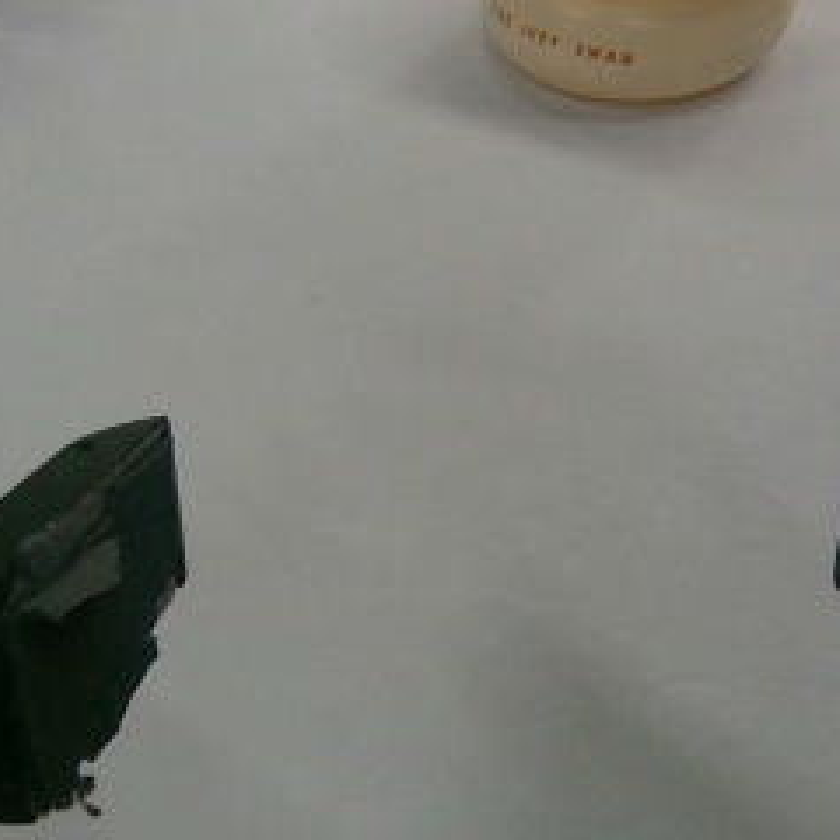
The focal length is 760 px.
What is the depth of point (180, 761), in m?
0.13
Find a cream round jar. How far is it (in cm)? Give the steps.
Location: (642, 43)
Edges: (498, 52), (768, 52)
Size in pixels = 768 - 498 = 270 px
Physical size ≈ 8.5 cm
Distance from the camera = focal length · physical size / size in pixels = 760 · 8.5 / 270 = 23.9 cm
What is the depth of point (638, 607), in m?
0.15
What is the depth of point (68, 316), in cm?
20.2
